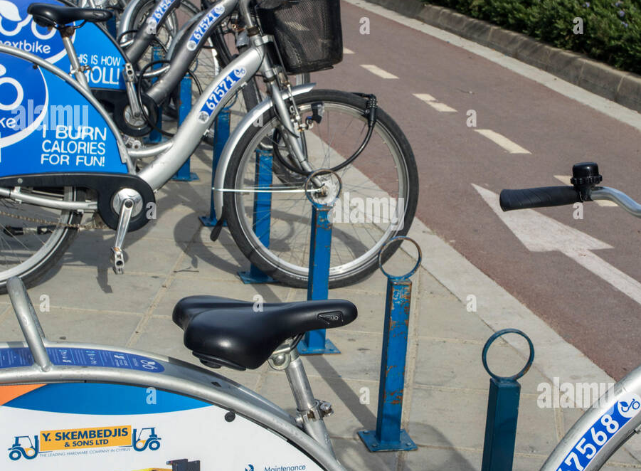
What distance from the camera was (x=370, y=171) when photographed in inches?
267

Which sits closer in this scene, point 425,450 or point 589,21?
point 425,450

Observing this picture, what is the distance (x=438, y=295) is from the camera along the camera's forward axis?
5.34 m

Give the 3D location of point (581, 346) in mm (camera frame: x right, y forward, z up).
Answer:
(1249, 4847, -533)

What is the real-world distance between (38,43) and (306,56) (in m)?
1.38

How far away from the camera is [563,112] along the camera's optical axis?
9808 millimetres

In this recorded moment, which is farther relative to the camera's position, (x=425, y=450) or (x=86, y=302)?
(x=86, y=302)

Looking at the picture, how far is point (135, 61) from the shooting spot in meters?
6.01

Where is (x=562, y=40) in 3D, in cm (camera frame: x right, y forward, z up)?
(278, 1167, 223)

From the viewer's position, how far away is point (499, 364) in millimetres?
4593

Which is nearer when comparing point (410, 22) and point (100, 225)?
point (100, 225)

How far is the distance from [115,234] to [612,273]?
280 cm

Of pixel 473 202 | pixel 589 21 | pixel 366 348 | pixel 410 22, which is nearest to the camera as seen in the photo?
pixel 366 348

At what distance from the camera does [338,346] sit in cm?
469

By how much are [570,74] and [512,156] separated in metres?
3.41

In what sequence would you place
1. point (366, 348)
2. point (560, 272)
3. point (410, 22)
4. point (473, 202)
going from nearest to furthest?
1. point (366, 348)
2. point (560, 272)
3. point (473, 202)
4. point (410, 22)

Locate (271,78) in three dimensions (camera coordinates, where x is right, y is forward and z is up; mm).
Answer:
(-234, 4909, 749)

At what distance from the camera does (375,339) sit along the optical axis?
4770 mm

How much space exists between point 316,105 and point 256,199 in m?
0.68

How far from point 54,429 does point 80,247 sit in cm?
361

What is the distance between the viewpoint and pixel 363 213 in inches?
246

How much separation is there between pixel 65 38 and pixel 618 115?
6.40 meters

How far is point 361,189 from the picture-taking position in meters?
6.60
